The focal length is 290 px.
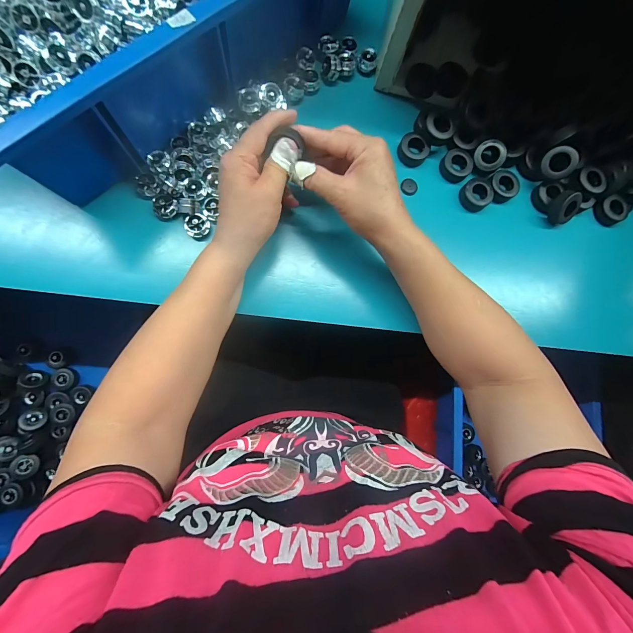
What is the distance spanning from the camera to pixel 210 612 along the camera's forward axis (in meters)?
0.146

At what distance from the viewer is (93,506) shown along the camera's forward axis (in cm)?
18.7

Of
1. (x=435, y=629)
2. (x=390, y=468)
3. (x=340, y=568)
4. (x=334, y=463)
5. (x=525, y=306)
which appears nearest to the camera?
(x=435, y=629)

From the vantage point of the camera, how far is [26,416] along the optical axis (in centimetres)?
47.7

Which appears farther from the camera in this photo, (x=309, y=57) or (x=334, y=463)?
(x=309, y=57)

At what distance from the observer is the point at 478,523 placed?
18.8 centimetres

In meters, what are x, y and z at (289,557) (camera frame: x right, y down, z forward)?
(-0.016, 0.142, 0.173)

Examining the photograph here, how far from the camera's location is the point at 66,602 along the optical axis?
151 mm

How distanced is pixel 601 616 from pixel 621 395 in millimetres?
633

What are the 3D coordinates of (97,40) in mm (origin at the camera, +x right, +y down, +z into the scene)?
(-219, -276, 294)

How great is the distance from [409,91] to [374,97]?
0.044 m

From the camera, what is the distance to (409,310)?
0.324 meters

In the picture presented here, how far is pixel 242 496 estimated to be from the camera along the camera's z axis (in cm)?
21.1

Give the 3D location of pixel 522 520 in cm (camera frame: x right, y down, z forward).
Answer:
(13.7, 13.6, 19.6)

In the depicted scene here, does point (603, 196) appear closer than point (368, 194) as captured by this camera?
No

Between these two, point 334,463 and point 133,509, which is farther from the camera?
point 334,463

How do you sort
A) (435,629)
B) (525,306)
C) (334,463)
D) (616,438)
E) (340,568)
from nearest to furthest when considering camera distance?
(435,629)
(340,568)
(334,463)
(525,306)
(616,438)

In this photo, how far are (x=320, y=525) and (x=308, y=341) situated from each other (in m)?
0.392

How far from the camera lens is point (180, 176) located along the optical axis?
31.6 cm

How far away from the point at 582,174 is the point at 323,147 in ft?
1.164

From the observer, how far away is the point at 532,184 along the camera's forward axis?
0.398 m

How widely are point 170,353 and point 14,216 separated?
0.239 m

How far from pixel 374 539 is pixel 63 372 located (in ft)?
1.884
